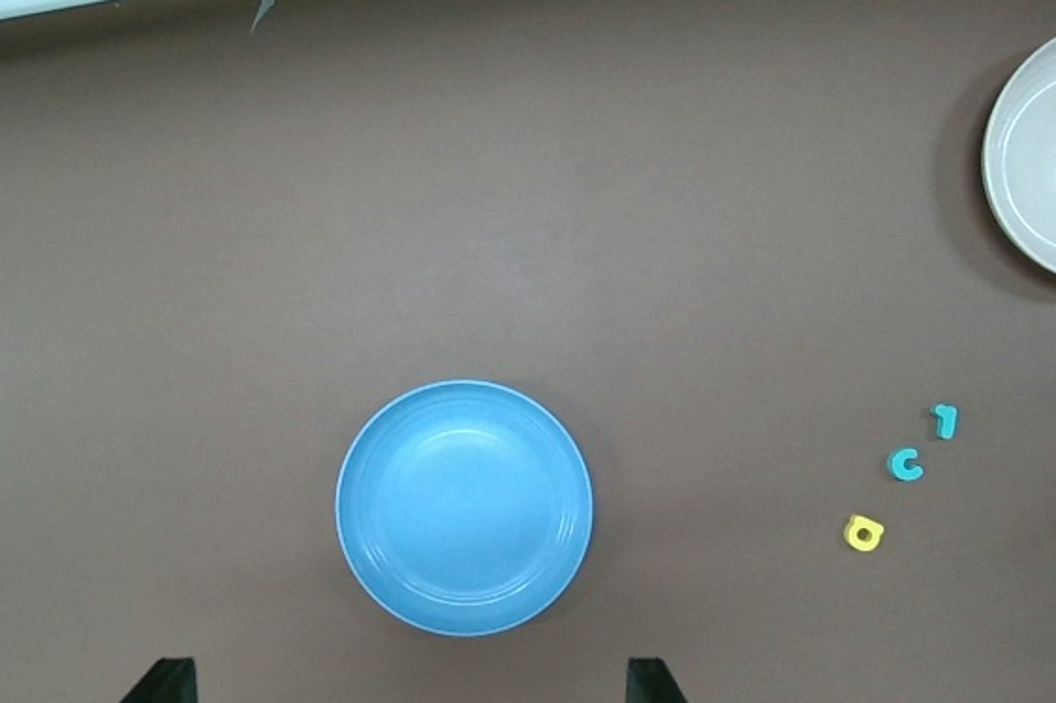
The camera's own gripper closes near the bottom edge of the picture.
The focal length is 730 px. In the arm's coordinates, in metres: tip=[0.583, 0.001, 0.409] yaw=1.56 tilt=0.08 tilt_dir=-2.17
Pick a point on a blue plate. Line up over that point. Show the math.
Blue plate: at (465, 491)
Spot straight below the gripper: (482, 452)
Offset right in the image ≈ -0.014 m
Offset up in the image ≈ -0.031 m
Image right, in the arm's axes = (cos(yaw), sin(yaw)) = (cos(1.56), sin(1.56)) = (0.011, 1.000)
Image up, in the arm's axes = (-sin(yaw), cos(yaw)) = (-1.000, 0.011)
Move = offset right × image right + offset up × image up = -0.014 × (0.011, 1.000) + (-0.031) × (-1.000, 0.011) = (0.031, -0.014) m
Goal = tip + move = (0.583, 0.001) + (0.031, -0.014) = (0.614, -0.013) m
Length of the move = √(0.031² + (-0.014)²) = 0.034 m
Lined up before moving (within 0.02 m)? 0.034 ≥ 0.02, so no
